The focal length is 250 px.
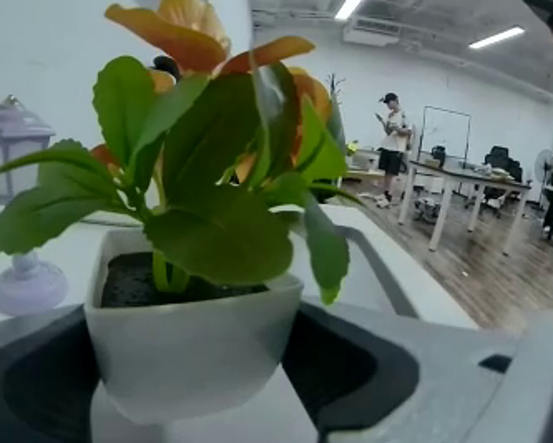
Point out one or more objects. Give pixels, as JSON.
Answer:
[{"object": "small white pot", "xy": [193, 340]}]

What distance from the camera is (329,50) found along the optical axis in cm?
455.1

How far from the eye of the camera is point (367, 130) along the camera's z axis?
16.574ft

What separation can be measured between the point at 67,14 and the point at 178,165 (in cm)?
57.6

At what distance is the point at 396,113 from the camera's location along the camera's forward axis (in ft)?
12.987

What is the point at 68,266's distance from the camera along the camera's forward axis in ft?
0.763

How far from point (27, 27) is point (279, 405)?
1.998ft

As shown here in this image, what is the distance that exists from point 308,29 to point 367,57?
4.374 feet

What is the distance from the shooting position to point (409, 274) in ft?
1.195

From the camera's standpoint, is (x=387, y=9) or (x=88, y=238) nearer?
(x=88, y=238)

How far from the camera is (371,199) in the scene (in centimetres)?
451.5

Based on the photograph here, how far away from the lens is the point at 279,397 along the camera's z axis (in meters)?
0.161

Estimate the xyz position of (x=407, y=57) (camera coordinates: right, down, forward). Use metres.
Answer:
(2.977, -3.219, 4.710)

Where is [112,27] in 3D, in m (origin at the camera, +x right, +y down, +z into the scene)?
(-0.401, -0.520, 0.445)

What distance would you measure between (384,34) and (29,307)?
584.2 cm

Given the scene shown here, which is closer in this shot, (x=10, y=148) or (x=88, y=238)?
(x=10, y=148)

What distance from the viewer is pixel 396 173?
4203mm

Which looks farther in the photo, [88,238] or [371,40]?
[371,40]
